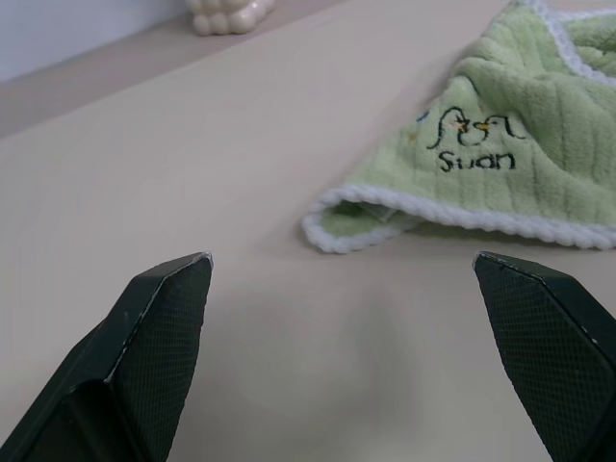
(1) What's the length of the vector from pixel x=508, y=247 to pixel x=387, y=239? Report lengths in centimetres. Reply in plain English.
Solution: The real-world distance between pixel x=508, y=247 and pixel x=387, y=239 is approximately 5.6 cm.
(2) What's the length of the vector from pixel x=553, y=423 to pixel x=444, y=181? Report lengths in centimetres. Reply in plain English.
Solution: The real-world distance between pixel x=553, y=423 and pixel x=444, y=181 is approximately 13.6 cm.
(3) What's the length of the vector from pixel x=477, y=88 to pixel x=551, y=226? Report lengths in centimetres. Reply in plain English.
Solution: The real-world distance between pixel x=477, y=88 and pixel x=551, y=226 is approximately 9.2 cm.
